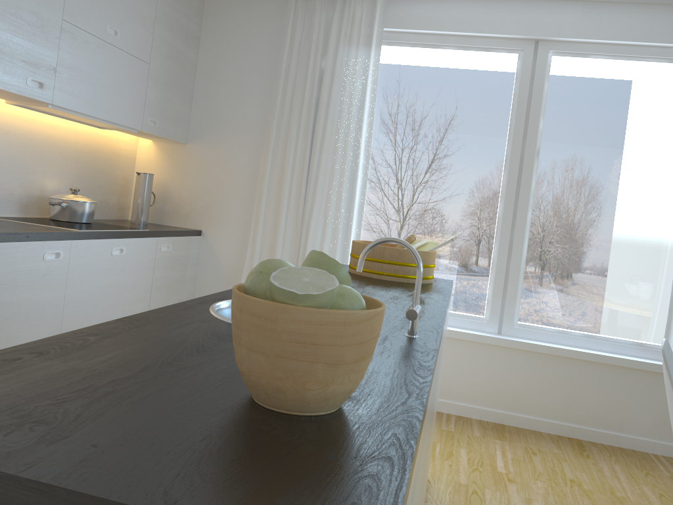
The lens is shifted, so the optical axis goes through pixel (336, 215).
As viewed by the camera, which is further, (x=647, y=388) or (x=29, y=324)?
(x=647, y=388)

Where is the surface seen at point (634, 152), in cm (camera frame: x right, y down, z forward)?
(187, -39, 364)

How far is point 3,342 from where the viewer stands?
2.45 meters

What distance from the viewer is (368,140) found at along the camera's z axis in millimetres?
3894

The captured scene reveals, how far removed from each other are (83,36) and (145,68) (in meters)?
0.60

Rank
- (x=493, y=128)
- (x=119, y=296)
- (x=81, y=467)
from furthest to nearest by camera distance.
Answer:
(x=493, y=128) > (x=119, y=296) > (x=81, y=467)

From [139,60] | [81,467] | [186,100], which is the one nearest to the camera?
[81,467]

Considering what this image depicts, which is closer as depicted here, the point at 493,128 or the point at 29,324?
the point at 29,324

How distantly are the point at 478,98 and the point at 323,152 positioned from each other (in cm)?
109

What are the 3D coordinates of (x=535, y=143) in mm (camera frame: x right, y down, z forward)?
(1278, -467, 3739)

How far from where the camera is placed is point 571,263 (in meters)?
3.71

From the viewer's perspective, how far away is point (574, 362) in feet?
11.8

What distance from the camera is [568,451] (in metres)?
3.35

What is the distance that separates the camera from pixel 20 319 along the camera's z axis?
2530mm

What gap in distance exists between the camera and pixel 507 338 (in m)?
3.67

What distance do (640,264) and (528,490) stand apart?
64.7 inches

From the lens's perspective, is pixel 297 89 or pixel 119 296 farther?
pixel 297 89

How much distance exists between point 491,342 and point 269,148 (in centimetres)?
193

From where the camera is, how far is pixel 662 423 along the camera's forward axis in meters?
3.49

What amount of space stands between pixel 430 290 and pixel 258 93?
2.37m

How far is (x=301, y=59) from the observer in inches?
156

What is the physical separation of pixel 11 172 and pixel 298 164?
1.70 meters

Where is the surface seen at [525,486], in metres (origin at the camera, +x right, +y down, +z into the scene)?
(0.91, 1.31, 2.82)
